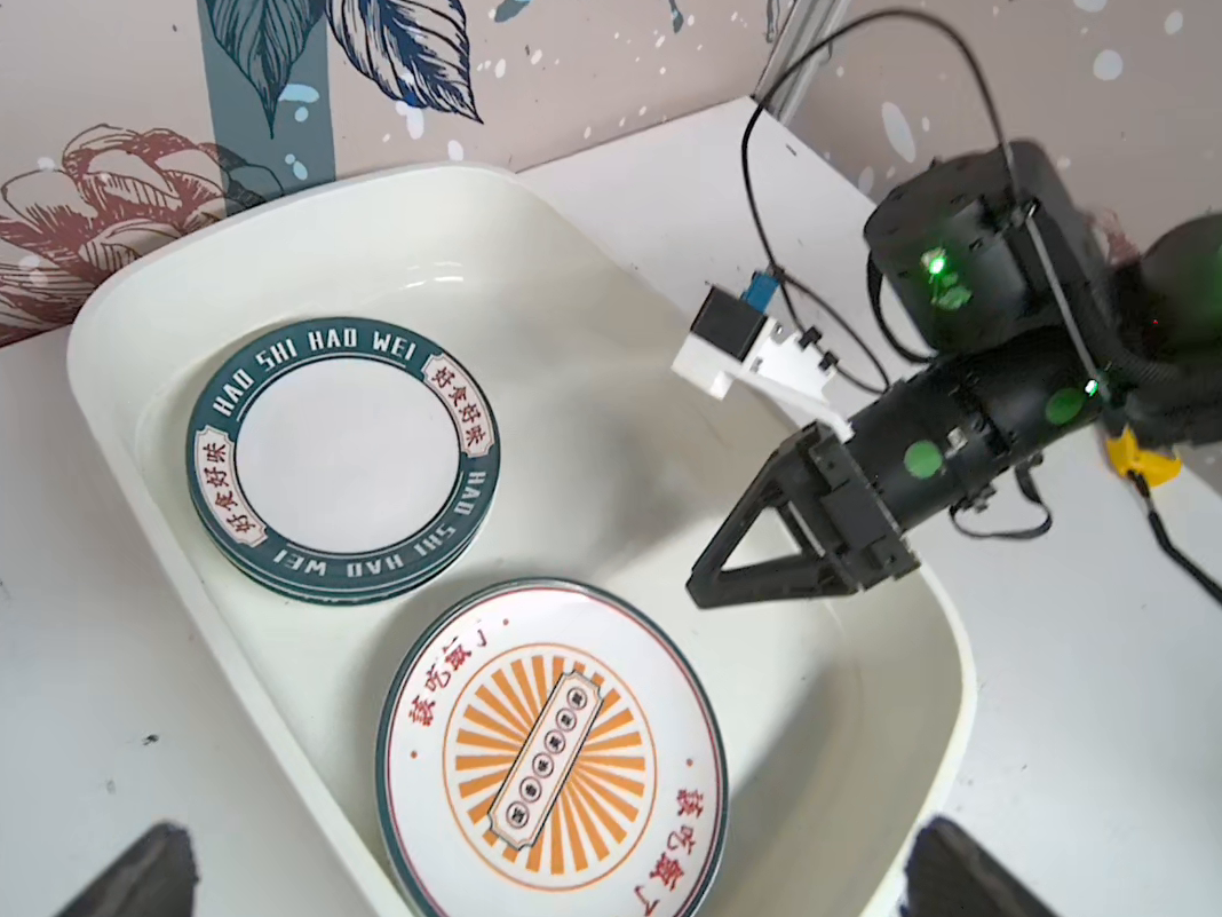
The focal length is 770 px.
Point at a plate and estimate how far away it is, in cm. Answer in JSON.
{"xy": [343, 441], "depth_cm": 47.5}
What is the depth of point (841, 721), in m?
0.462
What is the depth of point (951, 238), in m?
0.299
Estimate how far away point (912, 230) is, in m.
0.311
